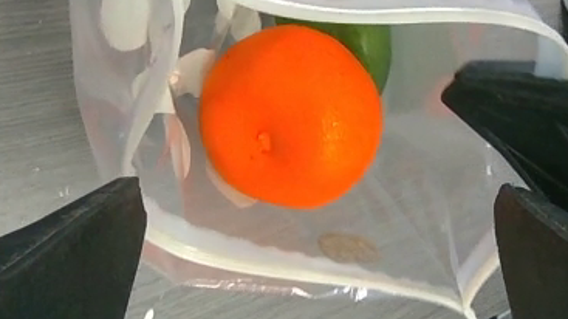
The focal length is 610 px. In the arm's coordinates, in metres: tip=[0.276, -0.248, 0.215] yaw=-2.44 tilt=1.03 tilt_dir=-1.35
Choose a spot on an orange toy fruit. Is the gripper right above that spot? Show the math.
Orange toy fruit: at (290, 106)
Going straight down, the gripper lands at: (82, 150)
Gap right in the image ≈ 0.042 m
Gap up in the image ≈ 0.023 m
Image right, in the arm's axes = (cos(yaw), sin(yaw)) = (cos(-2.44), sin(-2.44)) = (-0.764, -0.645)
Image up, in the arm's axes = (-sin(yaw), cos(yaw)) = (0.645, -0.764)
Move = gap right · image right + gap up · image up = 0.042 · (-0.764, -0.645) + 0.023 · (0.645, -0.764) = (-0.017, -0.045) m
Target = tip + move = (0.276, -0.248) + (-0.017, -0.045) = (0.259, -0.293) m
Distance to move = √((-0.017)² + (-0.045)²) = 0.048 m
Lined up (within 0.02 m)? 0.048 ≥ 0.02, so no
